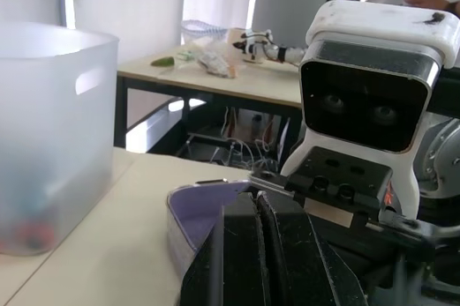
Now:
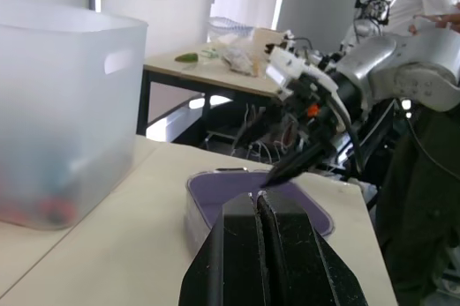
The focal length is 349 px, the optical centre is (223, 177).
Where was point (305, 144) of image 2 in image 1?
moved
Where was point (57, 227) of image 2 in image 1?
[37, 252]
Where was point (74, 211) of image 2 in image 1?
[53, 234]
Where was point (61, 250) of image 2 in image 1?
[41, 275]
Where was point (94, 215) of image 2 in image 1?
[75, 236]
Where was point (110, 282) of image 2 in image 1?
out of view
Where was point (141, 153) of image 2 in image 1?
[120, 167]
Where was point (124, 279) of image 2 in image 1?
[107, 301]
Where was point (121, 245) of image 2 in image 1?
[103, 266]
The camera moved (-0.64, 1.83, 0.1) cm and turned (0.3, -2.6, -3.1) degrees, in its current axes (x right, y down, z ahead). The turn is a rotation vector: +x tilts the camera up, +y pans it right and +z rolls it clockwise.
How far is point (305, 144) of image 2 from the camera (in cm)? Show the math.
Same point in image 1: it moved, so can't triangulate
Depth ≈ 33.1 cm
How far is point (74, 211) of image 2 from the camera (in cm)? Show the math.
Same point in image 1: (53, 234)
Lens distortion: small
Without the rotation = (53, 234) rotated by (-0.3, 2.6, 3.1) degrees = (69, 226)
Shift in y = 226 - 211 = 15 px
Pixels from centre = 226 - 177 = 49 px
Depth = (focal length * move down - pixels from centre * move ahead) / shift = (349 * 1.83 - 49 * 0.1) / 15 = (638.67 - 4.9) / 15 = 633.77 / 15 = 42.3 cm
